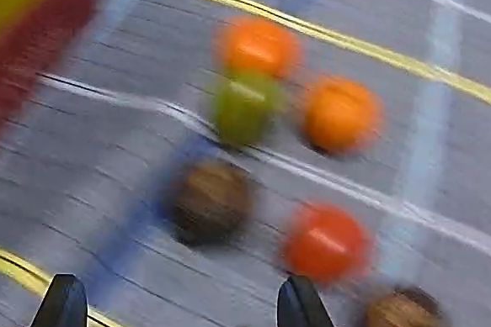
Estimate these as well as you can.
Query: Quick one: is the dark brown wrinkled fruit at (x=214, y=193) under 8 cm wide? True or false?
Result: true
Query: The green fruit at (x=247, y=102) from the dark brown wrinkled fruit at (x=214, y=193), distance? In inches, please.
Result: Around 1.9 in.
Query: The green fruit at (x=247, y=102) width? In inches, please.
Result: Just about 1.1 in.
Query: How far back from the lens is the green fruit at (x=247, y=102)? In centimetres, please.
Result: Roughly 22.3 cm.
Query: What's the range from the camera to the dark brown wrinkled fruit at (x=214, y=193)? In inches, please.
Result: I'd say 7.8 in.
